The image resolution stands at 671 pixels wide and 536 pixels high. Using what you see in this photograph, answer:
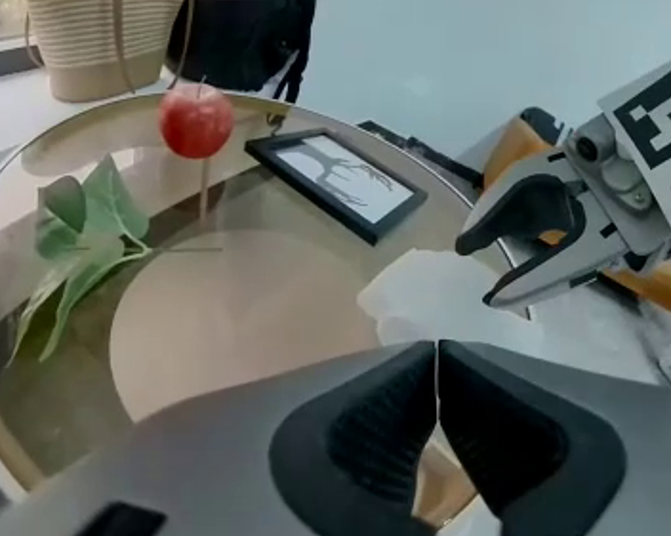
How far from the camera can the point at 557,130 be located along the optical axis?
124.4 cm

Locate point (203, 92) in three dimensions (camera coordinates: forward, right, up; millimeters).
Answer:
(279, -152, 175)

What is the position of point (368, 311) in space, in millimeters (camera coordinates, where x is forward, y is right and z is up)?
(249, 27, -37)

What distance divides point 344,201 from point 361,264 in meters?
0.09

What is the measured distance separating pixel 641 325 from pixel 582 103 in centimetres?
144.6

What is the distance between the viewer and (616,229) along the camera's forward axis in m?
0.12

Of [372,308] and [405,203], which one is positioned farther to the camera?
[405,203]

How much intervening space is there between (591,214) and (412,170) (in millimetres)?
376

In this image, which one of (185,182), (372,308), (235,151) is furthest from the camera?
(235,151)

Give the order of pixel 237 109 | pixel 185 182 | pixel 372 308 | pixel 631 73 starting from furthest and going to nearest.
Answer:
pixel 631 73 > pixel 237 109 > pixel 185 182 > pixel 372 308

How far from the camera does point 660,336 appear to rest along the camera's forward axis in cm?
105.0

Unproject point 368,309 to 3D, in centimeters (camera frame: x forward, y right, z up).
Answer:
(25.0, 2.7, -3.6)

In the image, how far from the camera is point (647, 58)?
731 millimetres

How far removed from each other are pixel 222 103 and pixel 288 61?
52.7 centimetres

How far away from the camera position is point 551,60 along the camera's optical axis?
41.78 inches

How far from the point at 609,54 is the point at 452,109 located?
1.07 m

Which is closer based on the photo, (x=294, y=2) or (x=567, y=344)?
(x=294, y=2)

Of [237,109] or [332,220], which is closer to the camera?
[332,220]

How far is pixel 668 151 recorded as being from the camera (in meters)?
0.08

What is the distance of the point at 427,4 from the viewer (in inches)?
46.85

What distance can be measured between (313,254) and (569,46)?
6.278 ft

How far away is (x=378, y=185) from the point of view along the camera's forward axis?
381 millimetres

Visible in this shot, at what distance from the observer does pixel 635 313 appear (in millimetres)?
1151
